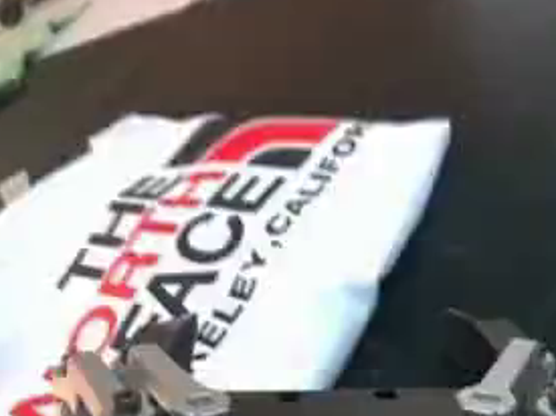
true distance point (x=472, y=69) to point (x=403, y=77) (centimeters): 5
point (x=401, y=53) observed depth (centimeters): 41
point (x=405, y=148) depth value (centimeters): 31
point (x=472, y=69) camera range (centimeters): 36
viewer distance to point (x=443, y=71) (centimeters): 37
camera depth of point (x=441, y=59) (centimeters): 38
